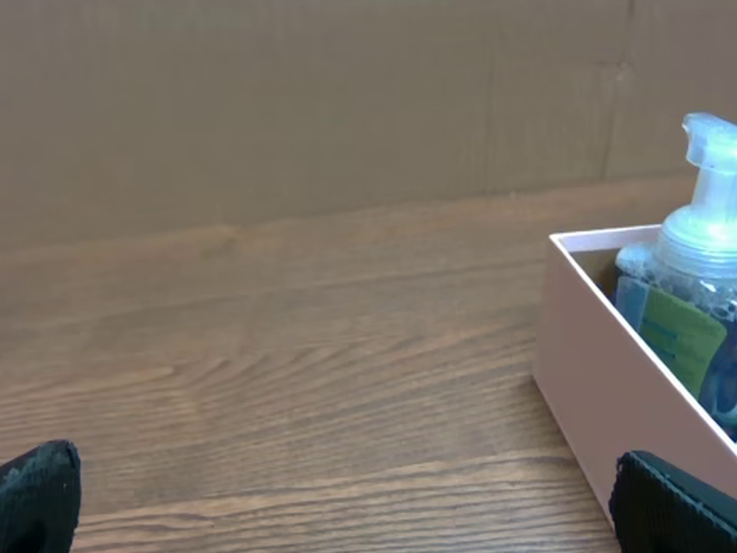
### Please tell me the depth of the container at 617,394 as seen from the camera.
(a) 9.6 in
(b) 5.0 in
(a) 9.6 in

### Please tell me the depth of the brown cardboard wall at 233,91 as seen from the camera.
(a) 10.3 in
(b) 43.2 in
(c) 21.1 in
(c) 21.1 in

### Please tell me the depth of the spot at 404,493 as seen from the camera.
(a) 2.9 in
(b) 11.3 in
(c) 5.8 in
(b) 11.3 in

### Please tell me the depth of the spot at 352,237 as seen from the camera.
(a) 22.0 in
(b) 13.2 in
(a) 22.0 in

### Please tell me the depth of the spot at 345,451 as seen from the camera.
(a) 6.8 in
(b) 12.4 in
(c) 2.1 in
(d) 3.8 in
(b) 12.4 in

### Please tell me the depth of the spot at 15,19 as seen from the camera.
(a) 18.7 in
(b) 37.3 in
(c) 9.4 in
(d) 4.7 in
(a) 18.7 in

